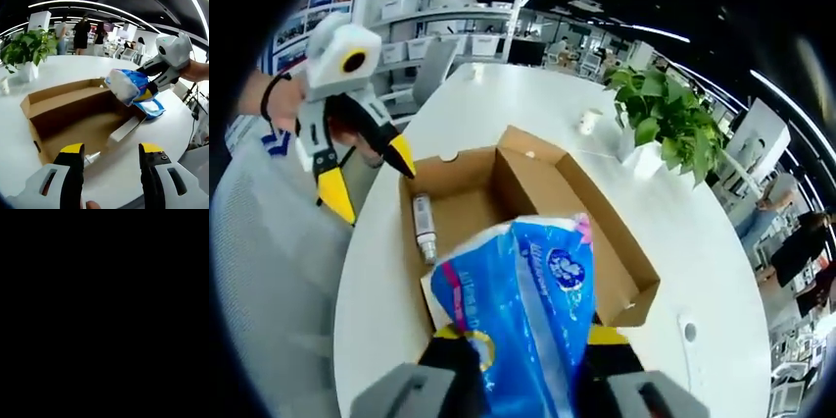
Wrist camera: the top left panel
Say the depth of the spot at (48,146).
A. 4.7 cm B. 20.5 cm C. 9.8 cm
B. 20.5 cm
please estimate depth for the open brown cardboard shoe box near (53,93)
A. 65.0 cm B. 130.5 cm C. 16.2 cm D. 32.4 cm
D. 32.4 cm
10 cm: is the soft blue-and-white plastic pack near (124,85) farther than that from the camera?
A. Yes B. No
A. Yes
